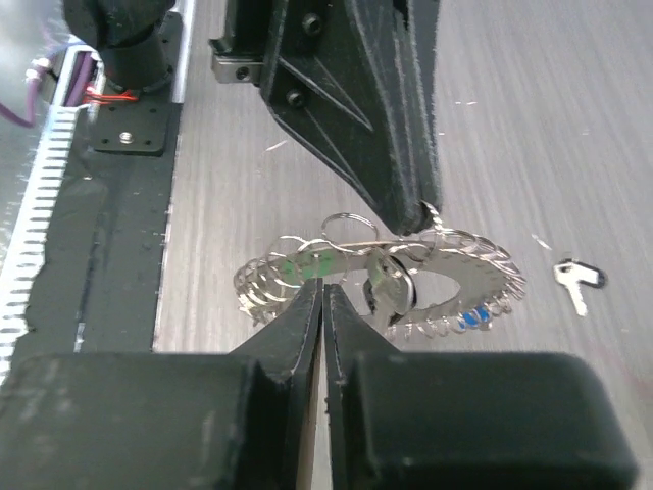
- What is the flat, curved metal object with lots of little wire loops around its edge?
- It looks like a metal ring or plate with small wire rings hung along its edge, like a key holder.
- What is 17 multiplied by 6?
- 102
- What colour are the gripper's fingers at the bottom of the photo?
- Black or dark grey
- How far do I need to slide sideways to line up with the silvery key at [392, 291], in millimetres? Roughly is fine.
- Right: 29 millimetres
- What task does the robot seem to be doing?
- It seems to be handling a key and a metal holder fitted with small wire rings.
